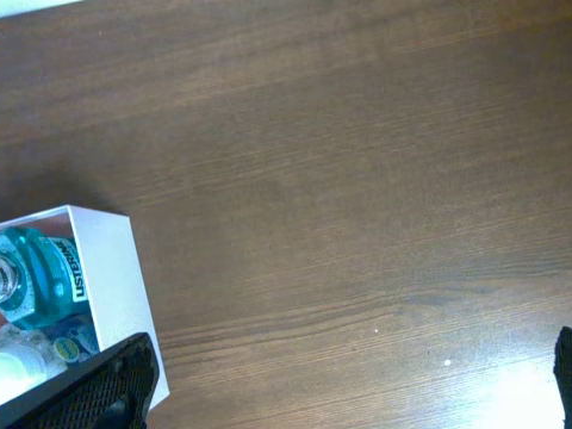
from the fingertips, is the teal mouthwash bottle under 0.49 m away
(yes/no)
Yes.
